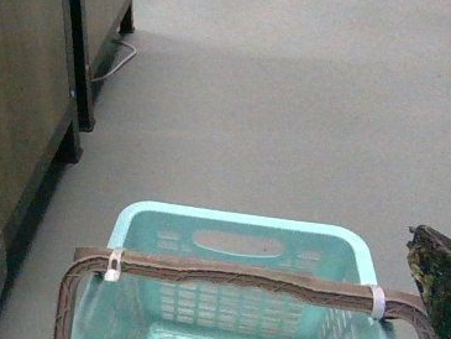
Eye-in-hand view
How much approach distance remains between the fingertips and the brown handle at (252, 276)? [inches] No need to be exact.
=> 7 in
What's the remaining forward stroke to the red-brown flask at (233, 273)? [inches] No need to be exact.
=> I don't see a red-brown flask.
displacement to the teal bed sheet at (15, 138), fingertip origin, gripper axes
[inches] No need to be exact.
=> No teal bed sheet in view, so I can't say.
